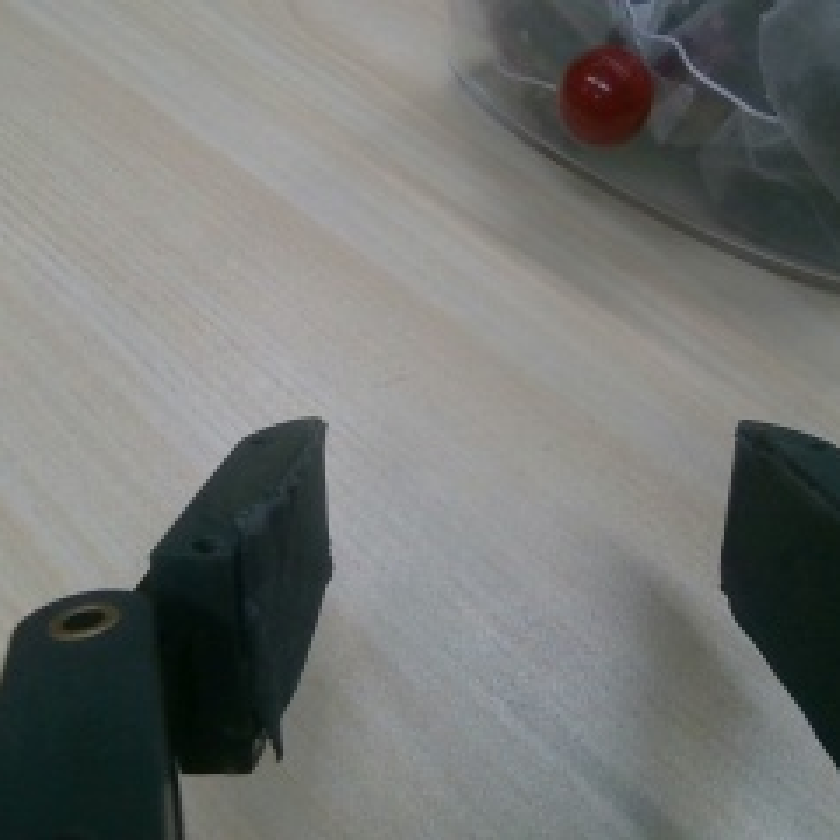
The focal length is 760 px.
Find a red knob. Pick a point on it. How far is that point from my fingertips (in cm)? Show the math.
Where the fingertips would meet: at (517, 464), depth ≈ 11.2 cm
Red knob: at (603, 96), depth ≈ 13.3 cm
Forward = object depth - fingertip depth = 13.3 - 11.2 = 2.1 cm
Right of the fingertips ≈ 1.7 cm
Down from the fingertips ≈ -6.3 cm
Straight-line distance = √(forward² + right² + down²) = √(2.1² + 1.7² + (-6.3)²) = 6.9 cm
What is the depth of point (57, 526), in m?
0.124
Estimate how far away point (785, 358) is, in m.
0.145
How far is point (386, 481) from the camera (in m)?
0.129
